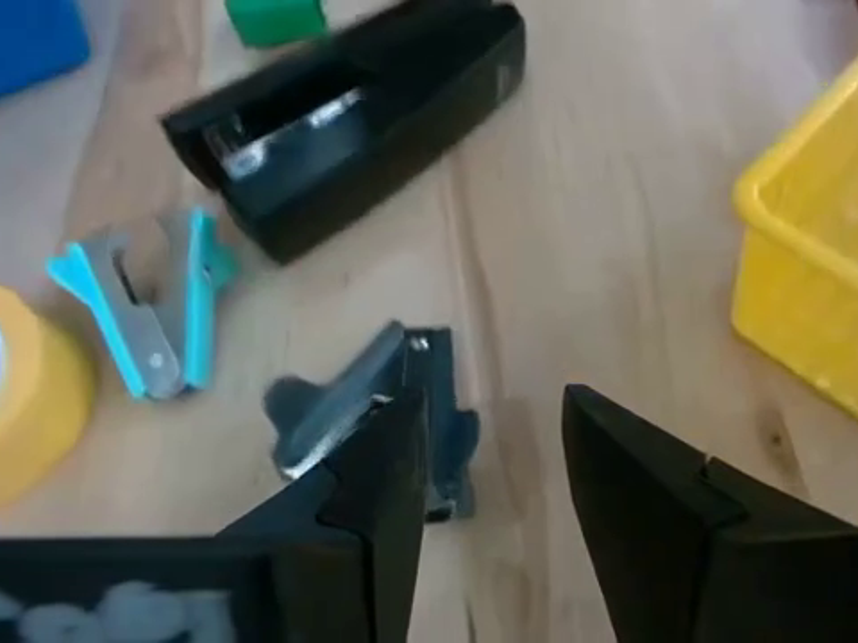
Query: To drag a cursor across this photo from the teal staple remover to the black stapler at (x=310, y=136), which way would you move the mouse, right or left?
Result: Right.
Query: After rotating the frame by 180°, which direction from the black stapler, left or right, would you look to find the teal staple remover?
Result: Right.
